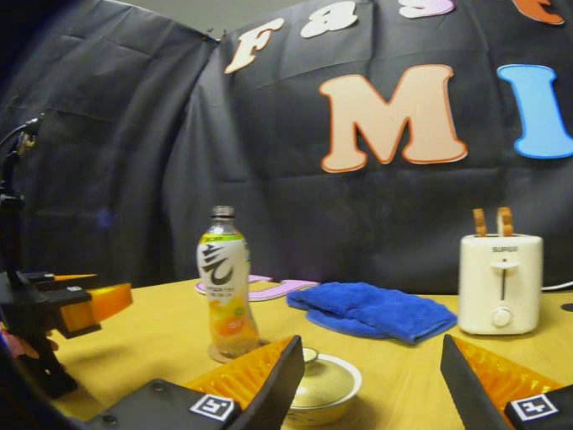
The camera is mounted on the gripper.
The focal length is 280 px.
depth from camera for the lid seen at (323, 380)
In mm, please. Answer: 167
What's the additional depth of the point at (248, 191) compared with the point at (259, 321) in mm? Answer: 474
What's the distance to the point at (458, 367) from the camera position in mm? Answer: 89
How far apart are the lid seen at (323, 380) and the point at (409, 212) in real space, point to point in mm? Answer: 562
